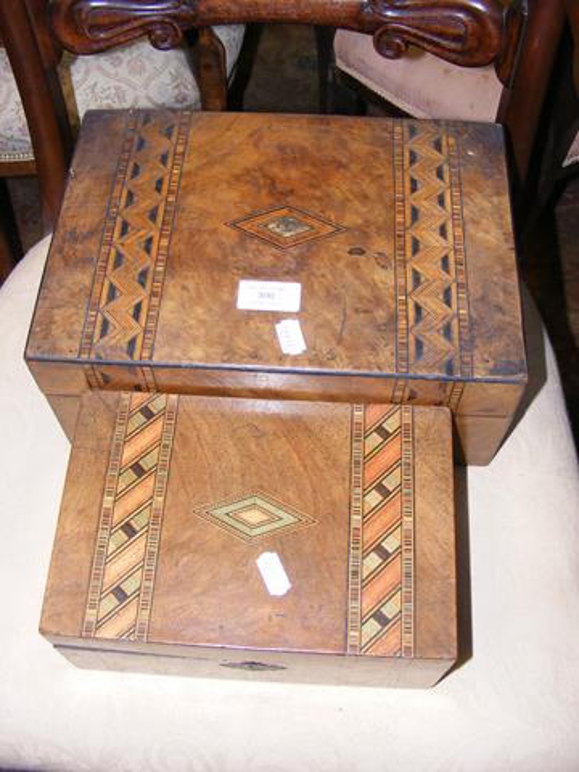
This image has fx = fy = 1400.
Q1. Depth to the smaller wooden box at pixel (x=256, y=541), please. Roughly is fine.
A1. The z-distance from the camera to the smaller wooden box at pixel (x=256, y=541) is 0.99m.

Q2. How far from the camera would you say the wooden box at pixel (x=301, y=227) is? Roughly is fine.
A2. In camera coordinates, the wooden box at pixel (x=301, y=227) has a depth of 1.08m.

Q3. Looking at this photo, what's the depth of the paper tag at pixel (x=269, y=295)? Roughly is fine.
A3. The distance from the camera to the paper tag at pixel (x=269, y=295) is 1.05m.

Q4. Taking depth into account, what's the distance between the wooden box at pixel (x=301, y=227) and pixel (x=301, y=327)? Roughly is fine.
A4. The estimated distance from pixel (x=301, y=327) to the wooden box at pixel (x=301, y=227) is 0.10m.

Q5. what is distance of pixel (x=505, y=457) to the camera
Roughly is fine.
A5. From the lens, pixel (x=505, y=457) is about 1.14m away.

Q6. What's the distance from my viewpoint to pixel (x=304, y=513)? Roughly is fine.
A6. Pixel (x=304, y=513) lies at roughly 1.00m from the camera.

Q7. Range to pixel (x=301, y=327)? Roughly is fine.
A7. Measured from the camera, pixel (x=301, y=327) is 1.03m away.

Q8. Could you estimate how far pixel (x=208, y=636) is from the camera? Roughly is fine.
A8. The image puts pixel (x=208, y=636) at a depth of 0.96m.

